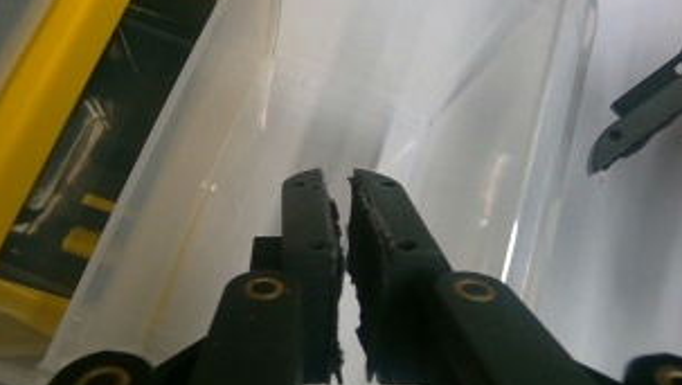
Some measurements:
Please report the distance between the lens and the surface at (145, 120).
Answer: 0.177m
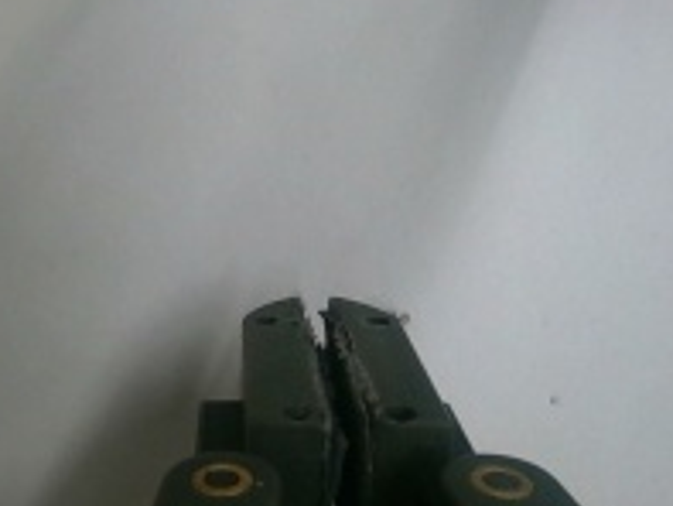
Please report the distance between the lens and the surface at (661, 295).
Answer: 0.149m
